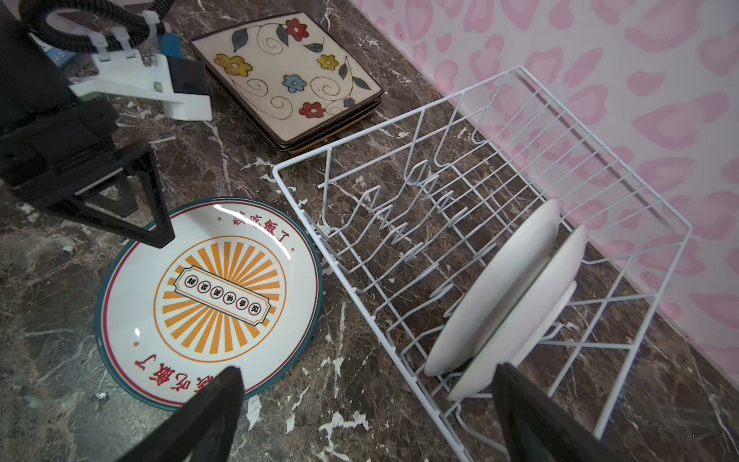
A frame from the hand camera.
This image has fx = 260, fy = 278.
* **the square floral plate at (301, 87) horizontal side vs hand:** left
* **the round sunburst plate at (206, 303) horizontal offset from tool tip:** left by 16.1 cm
* **the round sunburst plate at (206, 303) offset from the jaw tips along pointing direction:** 14.4 cm
* **Up/down (gripper camera) from the gripper axis to the square floral plate at (301, 87):** up
